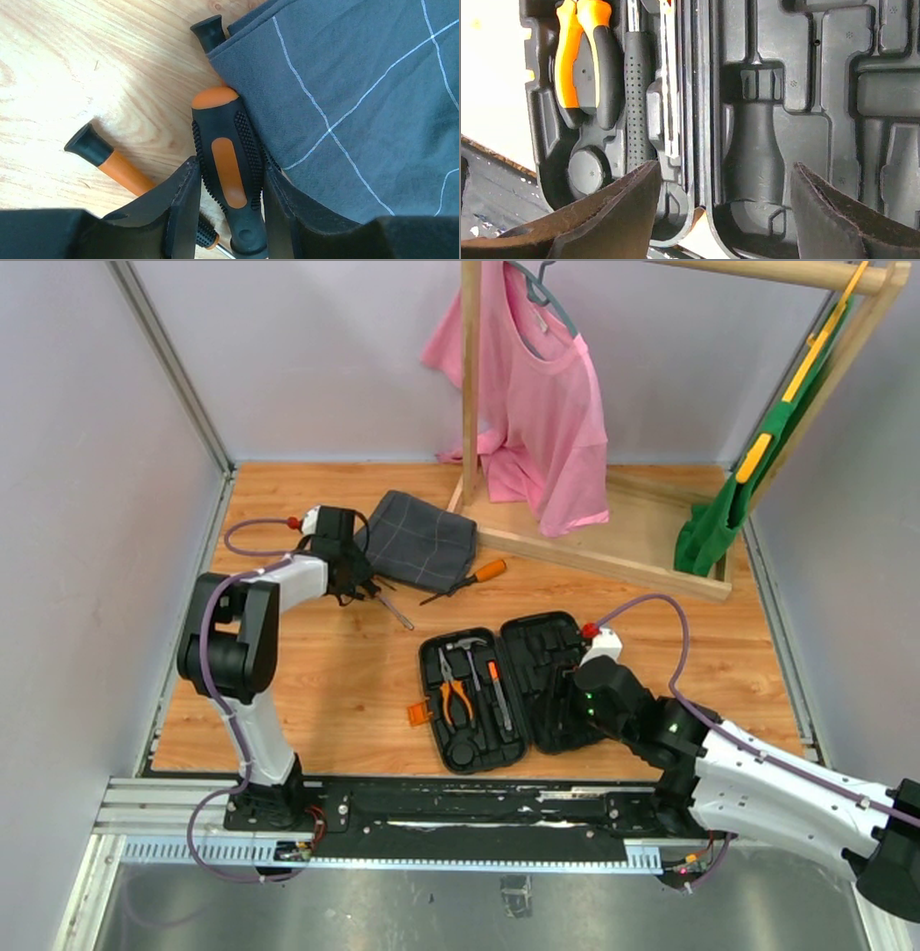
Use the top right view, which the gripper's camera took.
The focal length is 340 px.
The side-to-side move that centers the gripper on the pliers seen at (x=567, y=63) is 0.119 m to the left.
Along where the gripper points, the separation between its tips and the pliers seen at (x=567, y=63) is 0.114 m.
